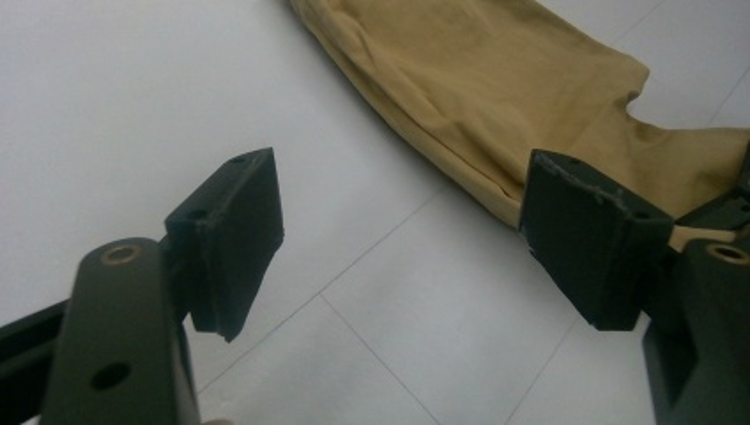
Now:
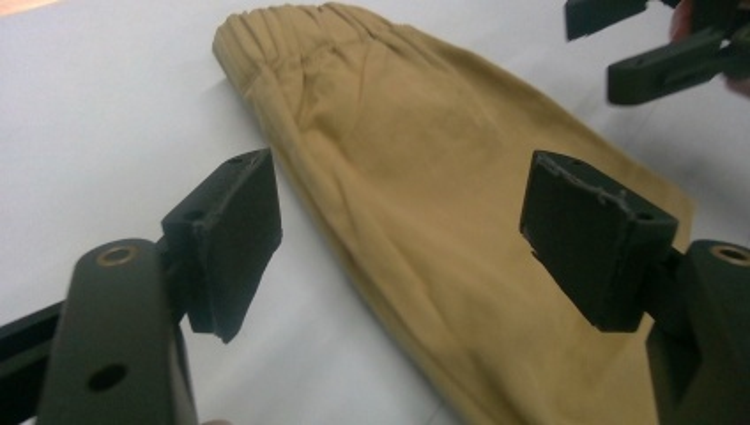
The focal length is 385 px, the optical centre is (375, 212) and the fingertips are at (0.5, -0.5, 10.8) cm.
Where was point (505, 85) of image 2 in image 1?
out of view
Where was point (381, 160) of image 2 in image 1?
[391, 32]
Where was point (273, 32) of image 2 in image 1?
out of view
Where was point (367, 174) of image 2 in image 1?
[380, 41]
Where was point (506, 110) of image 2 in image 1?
[493, 9]
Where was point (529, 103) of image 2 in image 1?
[512, 3]
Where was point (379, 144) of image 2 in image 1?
[389, 21]
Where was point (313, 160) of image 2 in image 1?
[341, 22]
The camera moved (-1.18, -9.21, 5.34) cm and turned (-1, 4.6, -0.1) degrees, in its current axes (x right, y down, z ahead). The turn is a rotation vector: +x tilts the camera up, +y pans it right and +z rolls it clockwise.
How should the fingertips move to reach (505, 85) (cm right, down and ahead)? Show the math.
Same point in image 1: out of view, so can't triangulate
Depth ≈ 23.4 cm
Right of the camera = (x - centre x) × depth / focal length = (505 - 375) × 23.4 / 385 = 7.9 cm
Down from the camera = (y - centre y) × depth / focal length = (85 - 212) × 23.4 / 385 = -7.7 cm
Offset = (right, down, depth) - fingertips = (7.9, -7.7, 23.4) - (0.5, -0.5, 10.8) = (7.4, -7.2, 12.6) cm
Between the fingers? no
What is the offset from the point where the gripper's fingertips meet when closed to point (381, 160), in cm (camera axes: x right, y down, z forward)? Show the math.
Same point in image 1: (391, 32)
Lens distortion: small
Corrected for the turn = (391, 32) rotated by (1, -4.6, 0.1) degrees = (360, 24)
Shift in y = 24 - 160 = -136 px
Pixels from centre = 24 - 212 = -188 px
Depth = (focal length × move down - pixels from centre × move ahead) / shift = (385 × (-9.21) - (-188) × 5.34) / (-136) = (-3545.85 - (-1003.92)) / (-136) = -2541.93 / (-136) = 18.7 cm
Right of the camera = (x - centre x) × depth / focal length = (381 - 375) × 18.7 / 385 = 0.3 cm
Down from the camera = (y - centre y) × depth / focal length = (160 - 212) × 18.7 / 385 = -2.5 cm
Offset = (right, down, depth) - fingertips = (0.3, -2.5, 18.7) - (0.5, -0.5, 10.8) = (-0.2, -2.0, 7.9) cm
Between the fingers? no
